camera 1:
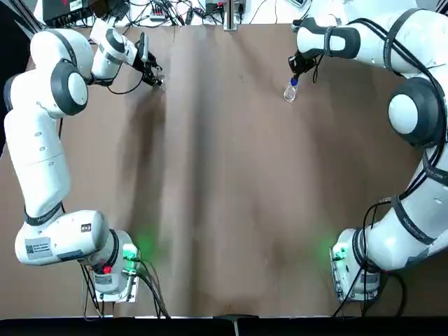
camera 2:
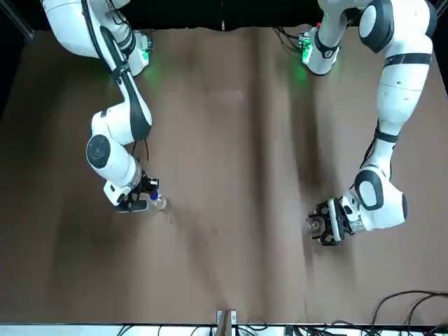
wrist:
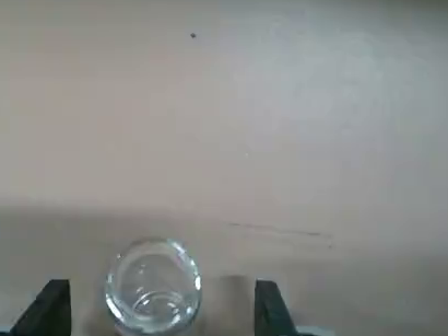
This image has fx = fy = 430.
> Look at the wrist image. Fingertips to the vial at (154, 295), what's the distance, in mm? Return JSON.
{"value_mm": 48}
